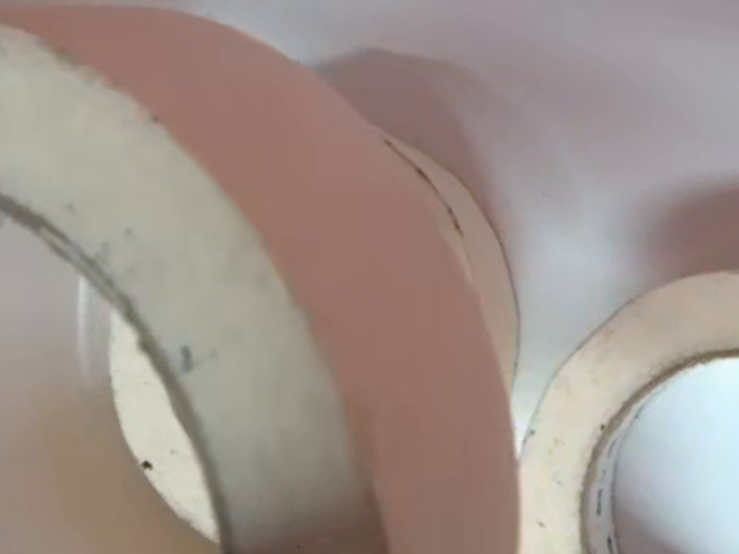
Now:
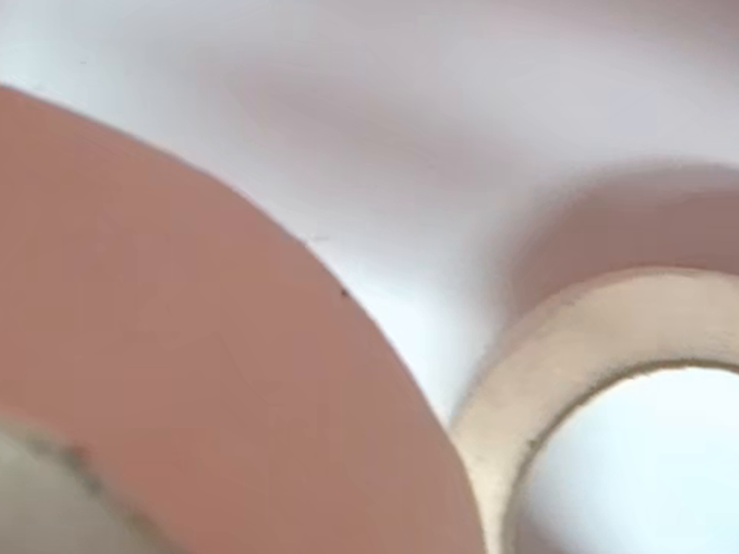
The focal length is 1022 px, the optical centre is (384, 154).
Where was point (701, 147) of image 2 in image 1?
out of view
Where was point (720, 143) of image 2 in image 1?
out of view
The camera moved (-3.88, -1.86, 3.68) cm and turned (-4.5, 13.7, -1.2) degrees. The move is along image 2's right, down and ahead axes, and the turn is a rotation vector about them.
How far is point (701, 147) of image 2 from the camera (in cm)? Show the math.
Same point in image 1: out of view, so can't triangulate
Depth ≈ 25.8 cm
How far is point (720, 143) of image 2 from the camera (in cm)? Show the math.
Same point in image 1: out of view, so can't triangulate
Depth ≈ 25.7 cm
